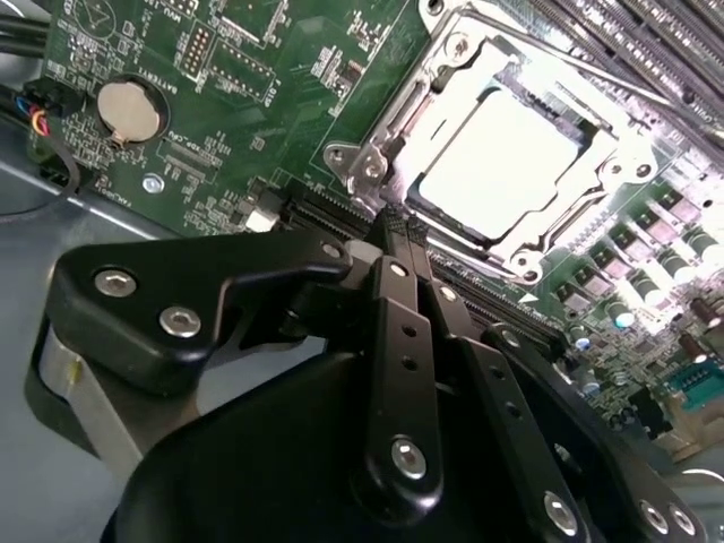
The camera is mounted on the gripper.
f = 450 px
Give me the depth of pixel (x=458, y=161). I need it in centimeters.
15.1 cm

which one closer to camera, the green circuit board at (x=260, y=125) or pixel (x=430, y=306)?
Pixel (x=430, y=306)

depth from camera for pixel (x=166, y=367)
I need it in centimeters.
6.7 cm

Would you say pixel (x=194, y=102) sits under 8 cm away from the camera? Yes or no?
No

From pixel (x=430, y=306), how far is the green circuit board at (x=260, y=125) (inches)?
3.4 in

